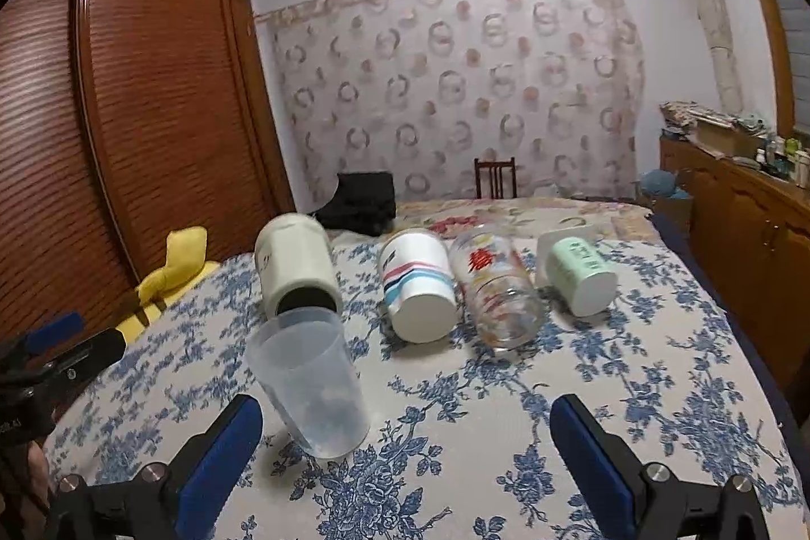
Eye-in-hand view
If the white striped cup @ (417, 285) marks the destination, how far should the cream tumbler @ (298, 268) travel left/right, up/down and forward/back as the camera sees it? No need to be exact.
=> 10 cm to the right, 2 cm down, 3 cm back.
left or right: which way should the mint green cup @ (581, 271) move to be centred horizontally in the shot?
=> Left.
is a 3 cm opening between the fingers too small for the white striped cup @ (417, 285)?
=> Yes.
